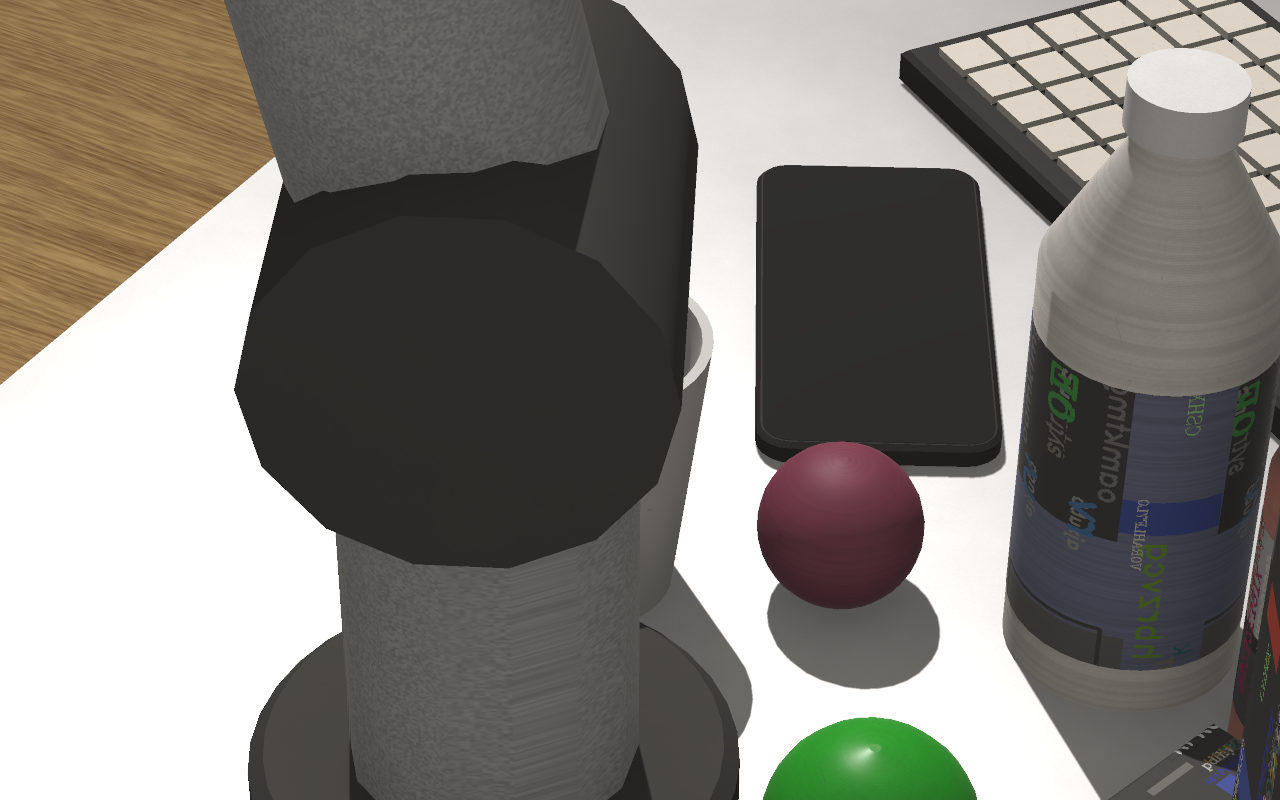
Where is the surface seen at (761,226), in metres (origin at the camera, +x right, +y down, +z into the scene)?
(0.039, -0.056, 1.029)

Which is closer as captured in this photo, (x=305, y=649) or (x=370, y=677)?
(x=370, y=677)

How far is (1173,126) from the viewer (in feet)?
2.522

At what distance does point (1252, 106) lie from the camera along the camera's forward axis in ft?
3.518

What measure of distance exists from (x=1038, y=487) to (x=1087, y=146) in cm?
24.6

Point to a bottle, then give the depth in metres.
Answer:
(1147, 403), 0.797 metres

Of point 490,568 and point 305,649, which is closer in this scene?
point 490,568

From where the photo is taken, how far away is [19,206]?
8.626ft

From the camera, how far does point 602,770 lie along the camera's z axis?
0.775 metres

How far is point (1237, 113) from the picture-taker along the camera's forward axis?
77.0cm

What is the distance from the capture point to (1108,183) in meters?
0.791

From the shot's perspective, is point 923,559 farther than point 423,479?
Yes

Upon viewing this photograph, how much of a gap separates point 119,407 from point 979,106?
0.309 m

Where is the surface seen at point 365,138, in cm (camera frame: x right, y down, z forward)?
(-5.6, -5.3, 65.2)

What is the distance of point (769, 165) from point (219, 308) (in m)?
0.194

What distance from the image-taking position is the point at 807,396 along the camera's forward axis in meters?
0.957

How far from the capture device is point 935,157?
3.530ft

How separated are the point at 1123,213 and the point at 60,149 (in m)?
2.013
